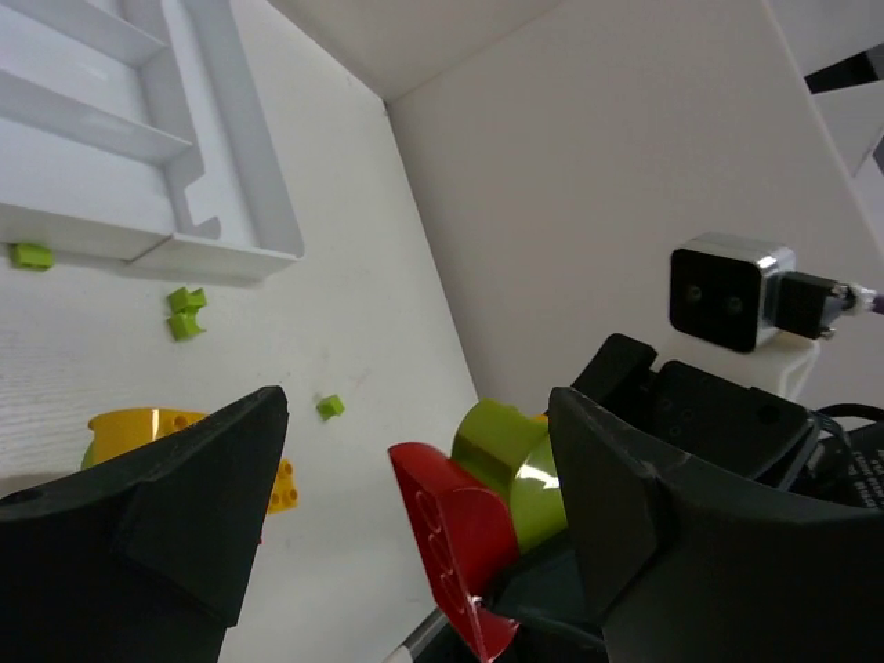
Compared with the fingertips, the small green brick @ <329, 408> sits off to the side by 9.0cm left.
